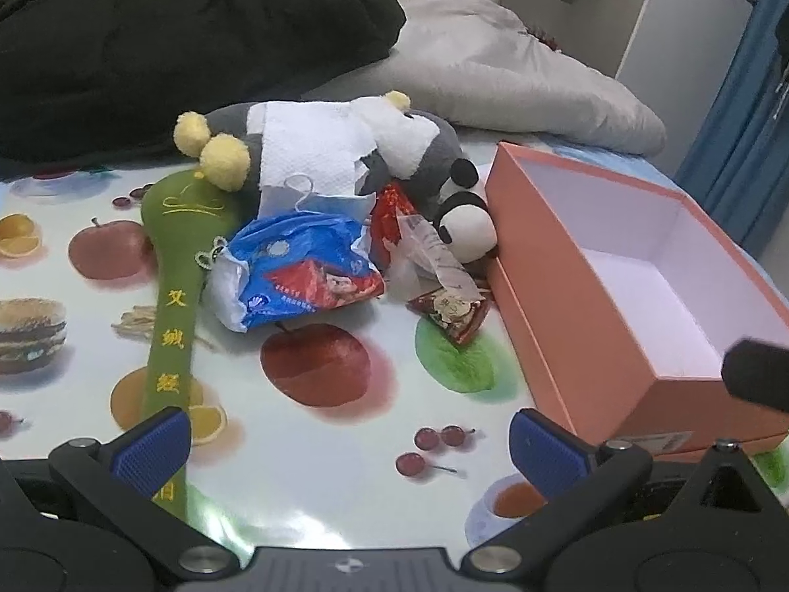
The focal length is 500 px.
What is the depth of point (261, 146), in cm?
42.1
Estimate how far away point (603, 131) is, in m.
0.91
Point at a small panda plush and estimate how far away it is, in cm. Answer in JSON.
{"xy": [464, 224], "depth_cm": 47.9}
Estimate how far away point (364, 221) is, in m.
0.46
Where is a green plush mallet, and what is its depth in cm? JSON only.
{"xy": [186, 212], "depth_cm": 41.1}
